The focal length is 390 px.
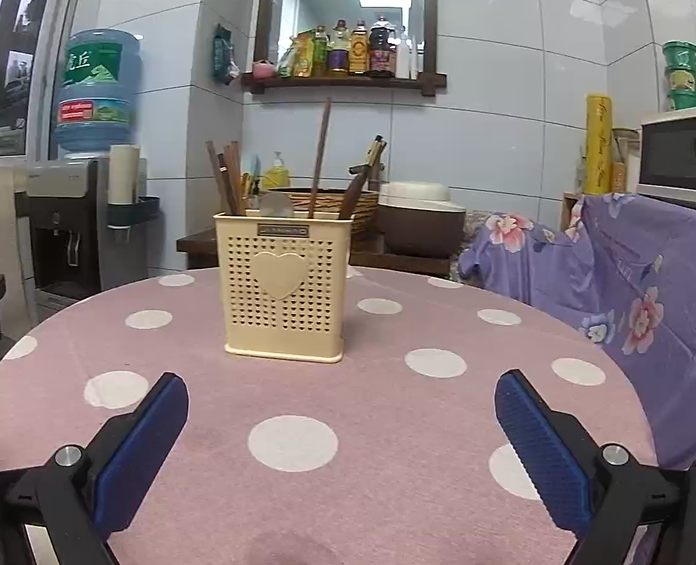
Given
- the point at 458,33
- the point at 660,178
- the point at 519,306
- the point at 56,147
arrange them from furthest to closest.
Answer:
1. the point at 458,33
2. the point at 56,147
3. the point at 660,178
4. the point at 519,306

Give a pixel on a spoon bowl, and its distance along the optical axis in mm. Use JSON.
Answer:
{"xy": [275, 205], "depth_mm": 393}

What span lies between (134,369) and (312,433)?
0.684 ft

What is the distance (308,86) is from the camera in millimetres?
1341

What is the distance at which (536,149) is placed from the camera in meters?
1.28

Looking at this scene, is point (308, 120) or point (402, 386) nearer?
point (402, 386)

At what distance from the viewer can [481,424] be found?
0.31 metres

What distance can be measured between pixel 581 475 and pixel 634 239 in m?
1.00

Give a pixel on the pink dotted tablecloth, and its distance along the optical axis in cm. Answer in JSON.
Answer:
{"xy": [378, 493], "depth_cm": 23.2}

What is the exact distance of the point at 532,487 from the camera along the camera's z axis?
22.6 centimetres

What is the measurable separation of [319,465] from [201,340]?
25.0cm

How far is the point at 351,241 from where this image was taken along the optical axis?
1115 millimetres

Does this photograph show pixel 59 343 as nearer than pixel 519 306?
Yes

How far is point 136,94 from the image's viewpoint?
3.401ft

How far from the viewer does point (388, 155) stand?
4.504 ft

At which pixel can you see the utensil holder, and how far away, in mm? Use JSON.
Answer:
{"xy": [283, 286], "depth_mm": 392}

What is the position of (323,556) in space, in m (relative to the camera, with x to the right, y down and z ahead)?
(-0.013, 0.157, 0.179)

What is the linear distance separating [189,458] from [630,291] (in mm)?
970

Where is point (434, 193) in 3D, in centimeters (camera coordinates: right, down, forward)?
(21.7, -22.2, 92.7)

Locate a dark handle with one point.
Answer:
[357, 189]

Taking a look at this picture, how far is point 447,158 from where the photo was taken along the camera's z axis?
134.3 cm
